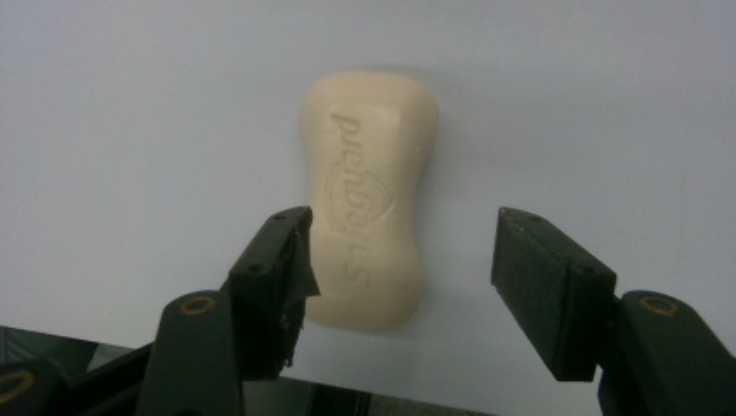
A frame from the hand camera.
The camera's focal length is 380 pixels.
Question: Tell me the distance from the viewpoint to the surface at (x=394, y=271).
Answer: Estimated at 138 millimetres.

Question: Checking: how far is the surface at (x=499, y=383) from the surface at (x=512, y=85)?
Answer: 126 millimetres

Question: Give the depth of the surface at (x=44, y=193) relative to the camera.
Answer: Estimated at 183 millimetres.

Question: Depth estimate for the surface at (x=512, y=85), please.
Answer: Depth: 155 millimetres.

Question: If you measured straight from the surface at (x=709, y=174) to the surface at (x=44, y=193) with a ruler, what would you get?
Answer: Estimated: 294 millimetres.

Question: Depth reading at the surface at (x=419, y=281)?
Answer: Looks like 145 millimetres.

